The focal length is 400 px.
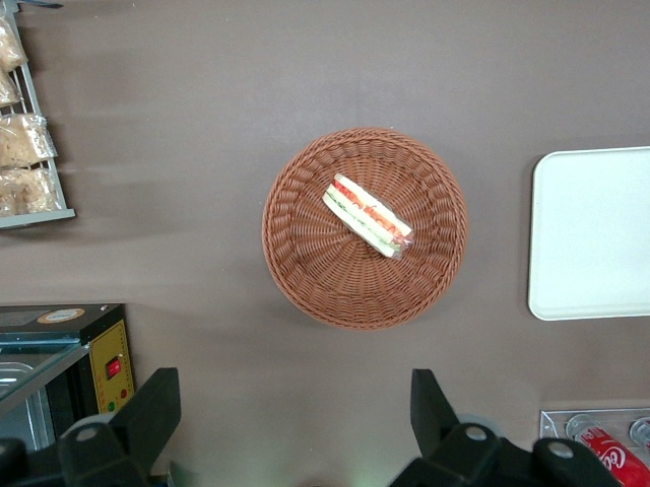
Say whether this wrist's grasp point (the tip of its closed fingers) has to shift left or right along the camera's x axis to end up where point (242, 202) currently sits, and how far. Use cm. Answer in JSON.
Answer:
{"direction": "left", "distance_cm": 12.2}

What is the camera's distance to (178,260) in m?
0.638

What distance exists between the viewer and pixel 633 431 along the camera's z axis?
66.8 centimetres

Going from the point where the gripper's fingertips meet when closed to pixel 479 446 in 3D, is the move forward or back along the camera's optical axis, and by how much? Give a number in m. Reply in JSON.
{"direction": "back", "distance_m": 0.065}

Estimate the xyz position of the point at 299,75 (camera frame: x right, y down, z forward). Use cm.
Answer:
(-4.2, -25.6, 58.0)

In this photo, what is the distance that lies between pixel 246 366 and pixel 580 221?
0.589 metres

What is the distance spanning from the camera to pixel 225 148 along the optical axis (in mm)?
603

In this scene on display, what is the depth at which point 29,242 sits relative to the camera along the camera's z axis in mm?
638

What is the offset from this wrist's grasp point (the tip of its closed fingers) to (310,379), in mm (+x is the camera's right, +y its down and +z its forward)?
(-18, 172, 510)

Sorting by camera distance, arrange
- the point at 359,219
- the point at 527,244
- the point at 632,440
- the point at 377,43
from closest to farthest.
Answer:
the point at 359,219
the point at 377,43
the point at 527,244
the point at 632,440

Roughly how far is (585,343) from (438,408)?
2.203 feet

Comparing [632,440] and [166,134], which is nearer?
[166,134]

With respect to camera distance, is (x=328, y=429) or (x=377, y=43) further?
(x=328, y=429)

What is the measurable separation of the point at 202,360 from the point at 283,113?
43.0cm

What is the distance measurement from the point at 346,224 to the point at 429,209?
140 mm

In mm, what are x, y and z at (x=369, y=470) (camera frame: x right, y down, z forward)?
(74, 398, 704)

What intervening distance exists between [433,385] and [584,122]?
2.022 feet

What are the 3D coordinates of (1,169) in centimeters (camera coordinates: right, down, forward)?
(-47.5, -11.5, 57.1)

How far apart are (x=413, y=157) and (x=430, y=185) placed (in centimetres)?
5.0

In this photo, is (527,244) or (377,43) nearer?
(377,43)

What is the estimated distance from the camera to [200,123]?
23.48 inches

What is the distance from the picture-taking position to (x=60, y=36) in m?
0.577

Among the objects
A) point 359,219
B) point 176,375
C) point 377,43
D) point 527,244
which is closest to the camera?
point 176,375

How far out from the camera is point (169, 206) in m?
0.622

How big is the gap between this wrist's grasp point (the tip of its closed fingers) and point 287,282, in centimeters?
43.1

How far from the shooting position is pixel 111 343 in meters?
0.603

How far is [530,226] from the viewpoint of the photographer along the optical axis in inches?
24.17
